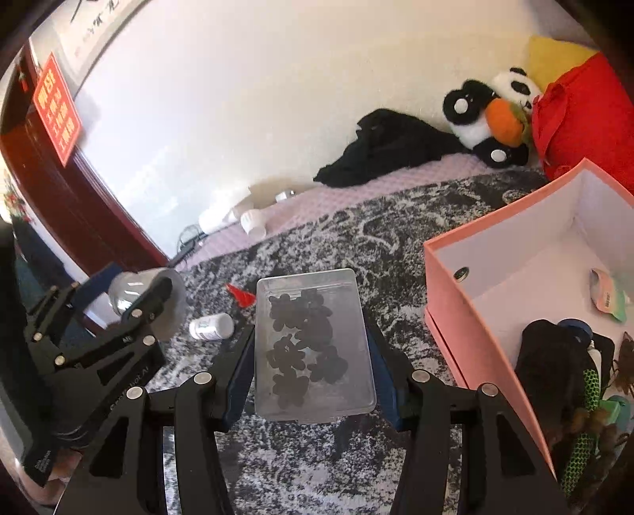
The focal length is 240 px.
3D distance between the panda plush at (x=487, y=119) and the open pink box at (x=448, y=277): 42 centimetres.
Euclidean distance the bulb at (x=174, y=305) to the spot at pixel (x=445, y=272): 19 centimetres.
camera-nearest of the bulb at (x=174, y=305) and the white pill bottle at (x=210, y=327): The bulb.
est. distance the black garment at (x=380, y=147) to the white pill bottle at (x=210, y=327): 50 centimetres.
deeper of the panda plush at (x=487, y=119) and the black garment at (x=380, y=147): The black garment.
the spot at pixel (x=421, y=288) or the open pink box at (x=448, y=277) nearer camera: The open pink box at (x=448, y=277).
proximity winner the spot at pixel (x=122, y=137) vs the spot at pixel (x=404, y=435): The spot at pixel (x=404, y=435).
